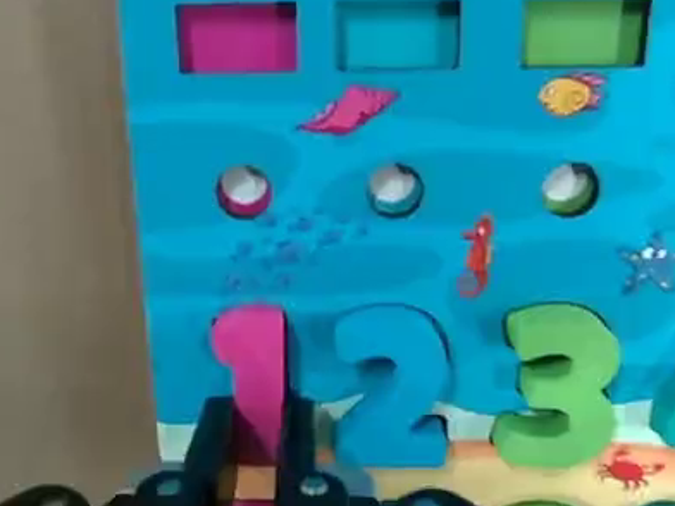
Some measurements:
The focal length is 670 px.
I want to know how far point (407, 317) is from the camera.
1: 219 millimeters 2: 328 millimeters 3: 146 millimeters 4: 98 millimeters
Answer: 3
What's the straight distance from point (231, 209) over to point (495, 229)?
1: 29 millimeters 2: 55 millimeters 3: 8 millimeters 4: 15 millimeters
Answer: 2
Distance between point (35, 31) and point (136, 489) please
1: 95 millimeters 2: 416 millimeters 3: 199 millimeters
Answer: 1
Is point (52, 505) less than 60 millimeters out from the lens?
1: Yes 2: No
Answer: 2
